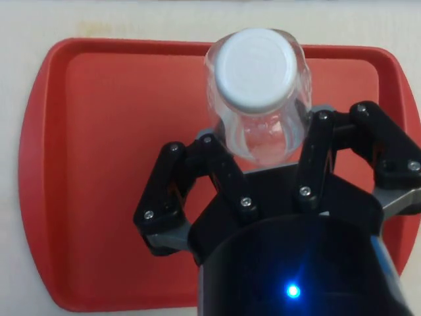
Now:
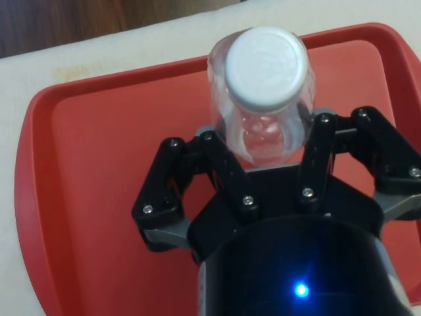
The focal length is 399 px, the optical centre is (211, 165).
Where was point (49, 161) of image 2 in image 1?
[59, 111]
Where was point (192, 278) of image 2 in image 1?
hidden
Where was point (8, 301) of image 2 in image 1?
out of view
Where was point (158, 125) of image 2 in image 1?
[170, 97]
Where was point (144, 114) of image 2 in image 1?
[158, 84]
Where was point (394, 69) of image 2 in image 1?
[383, 92]
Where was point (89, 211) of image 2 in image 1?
[88, 166]
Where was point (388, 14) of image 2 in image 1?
[387, 43]
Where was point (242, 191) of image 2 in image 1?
moved
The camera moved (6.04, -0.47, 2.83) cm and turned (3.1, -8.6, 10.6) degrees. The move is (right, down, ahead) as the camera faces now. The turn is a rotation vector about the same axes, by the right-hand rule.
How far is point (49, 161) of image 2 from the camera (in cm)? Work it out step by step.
In image 1: (59, 111)
Lens distortion: small
Without the rotation = (59, 111) rotated by (-3.1, 8.6, -10.6) degrees = (120, 157)
Shift in x = 120 - 49 = 71 px
Pixels from centre = 120 - 211 = -91 px
Depth = (focal length · move right - pixels from centre · move ahead) / shift = (399 · 6.04 - (-91) · 2.83) / 71 = (2409.96 - (-257.53)) / 71 = 2667.49 / 71 = 37.6 cm
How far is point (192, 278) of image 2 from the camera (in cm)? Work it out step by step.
In image 1: hidden, so can't triangulate
Depth by eye ≈ 38.2 cm
